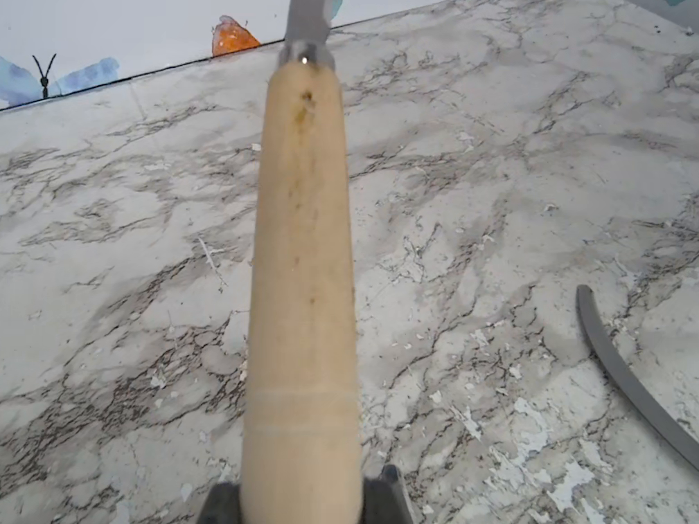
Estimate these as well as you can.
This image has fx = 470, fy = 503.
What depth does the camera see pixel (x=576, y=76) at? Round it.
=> 20 inches
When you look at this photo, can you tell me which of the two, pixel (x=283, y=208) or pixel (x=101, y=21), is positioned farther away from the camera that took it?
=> pixel (x=101, y=21)
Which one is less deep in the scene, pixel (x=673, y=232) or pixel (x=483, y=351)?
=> pixel (x=483, y=351)
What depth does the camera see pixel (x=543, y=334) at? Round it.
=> 12 inches
